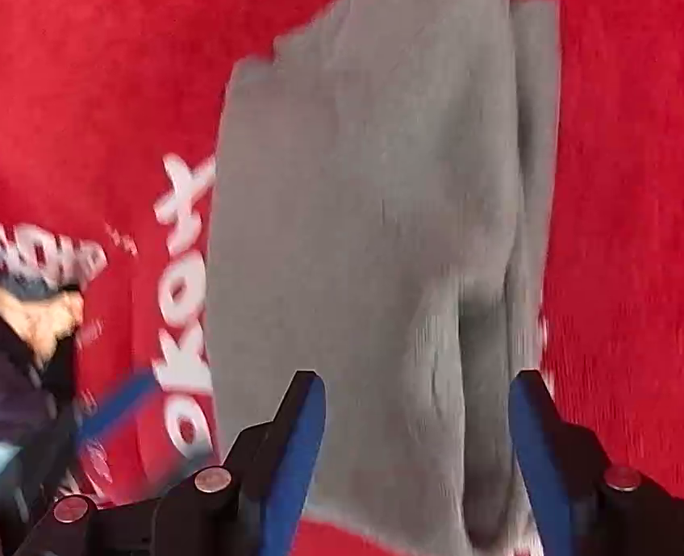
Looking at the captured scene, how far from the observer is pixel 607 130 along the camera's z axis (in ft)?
0.563

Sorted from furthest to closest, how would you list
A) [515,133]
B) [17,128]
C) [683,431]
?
[17,128]
[515,133]
[683,431]

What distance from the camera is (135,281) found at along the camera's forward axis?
2.289ft

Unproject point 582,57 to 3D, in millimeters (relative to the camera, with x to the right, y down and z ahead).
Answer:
(101, -96, 182)

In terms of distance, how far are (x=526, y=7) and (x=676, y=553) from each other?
0.215m

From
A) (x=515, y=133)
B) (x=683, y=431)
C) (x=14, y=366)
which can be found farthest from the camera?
(x=14, y=366)

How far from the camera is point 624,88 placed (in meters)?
0.168

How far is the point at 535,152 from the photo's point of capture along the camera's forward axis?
0.183 meters

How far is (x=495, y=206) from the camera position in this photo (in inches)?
7.03

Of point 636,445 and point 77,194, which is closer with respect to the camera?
point 636,445

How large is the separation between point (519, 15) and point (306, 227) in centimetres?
14.1

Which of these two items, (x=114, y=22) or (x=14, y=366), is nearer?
(x=114, y=22)

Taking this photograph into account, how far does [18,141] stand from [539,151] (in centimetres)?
60.5

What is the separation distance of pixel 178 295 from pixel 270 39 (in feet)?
0.907

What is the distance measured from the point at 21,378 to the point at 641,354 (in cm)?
118.5

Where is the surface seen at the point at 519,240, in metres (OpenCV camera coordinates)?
(0.067, -0.014, 0.181)

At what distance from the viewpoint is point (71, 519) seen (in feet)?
0.233

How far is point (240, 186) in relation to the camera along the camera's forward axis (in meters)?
0.284

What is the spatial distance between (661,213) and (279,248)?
179mm

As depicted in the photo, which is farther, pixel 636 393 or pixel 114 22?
pixel 114 22

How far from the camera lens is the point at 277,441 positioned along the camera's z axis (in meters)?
0.096

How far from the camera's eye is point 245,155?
0.940ft

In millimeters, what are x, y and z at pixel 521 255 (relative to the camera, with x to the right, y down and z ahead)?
(68, -8, 181)
